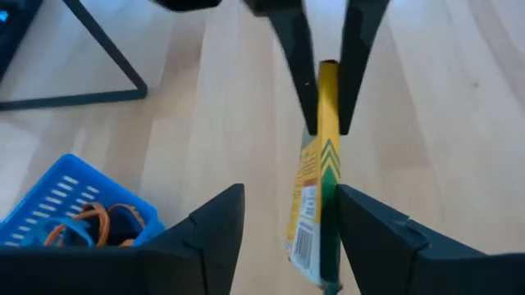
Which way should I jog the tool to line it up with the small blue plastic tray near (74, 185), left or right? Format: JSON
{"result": "left"}
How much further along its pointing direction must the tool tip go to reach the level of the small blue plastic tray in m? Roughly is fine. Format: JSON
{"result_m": 0.12}
